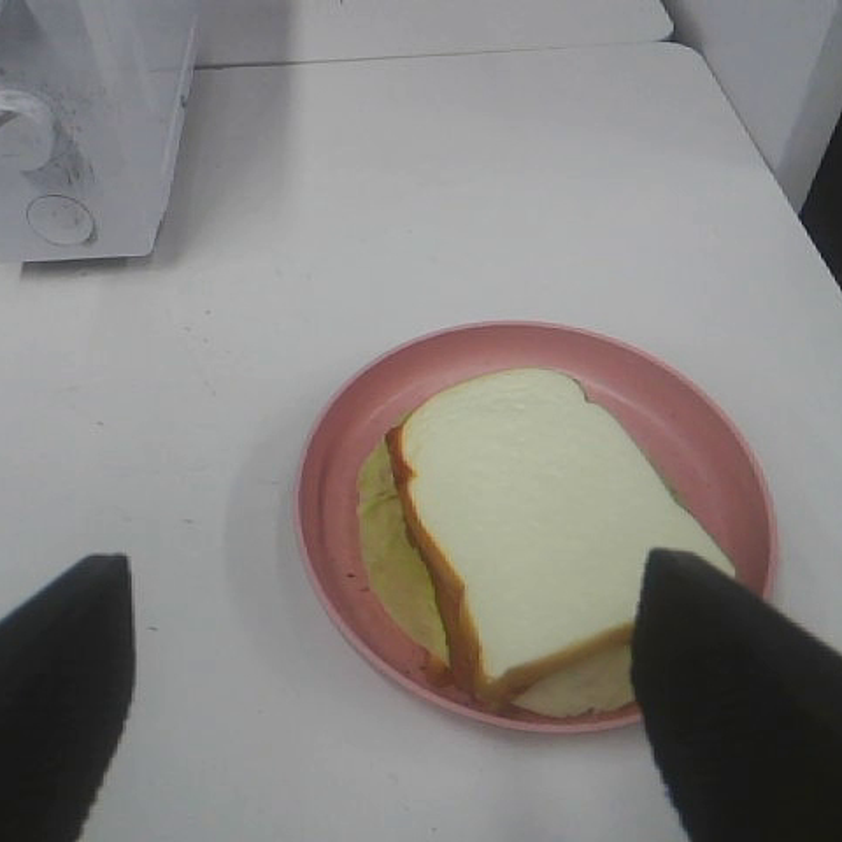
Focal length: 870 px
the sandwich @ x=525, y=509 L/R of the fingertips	right
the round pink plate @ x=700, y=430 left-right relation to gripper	right
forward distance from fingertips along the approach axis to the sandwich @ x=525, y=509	8 in
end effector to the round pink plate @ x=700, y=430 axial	11 in
